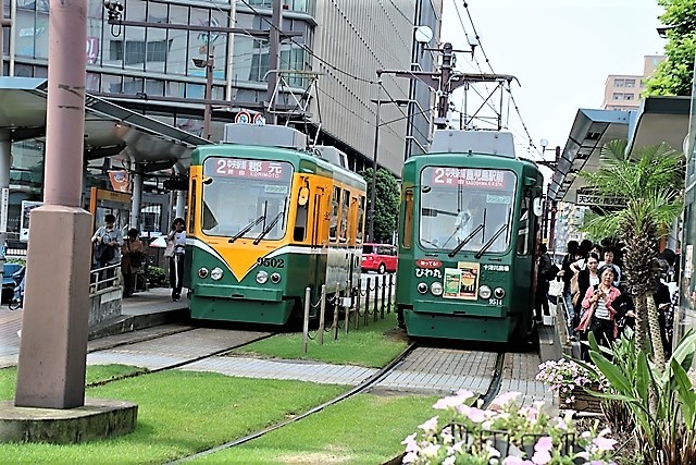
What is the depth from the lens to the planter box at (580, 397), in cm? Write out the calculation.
Edge pixels: (558, 399), (600, 400)
Physical size across the view ≈ 37.0 cm
Size in pixels = √((600 − 558)² + (400 − 399)²) = 42 px
Focal length ≈ 1170 px
Distance from the camera = focal length × physical size / size in pixels = 1170 × 37.0 / 42 = 1030.7 cm
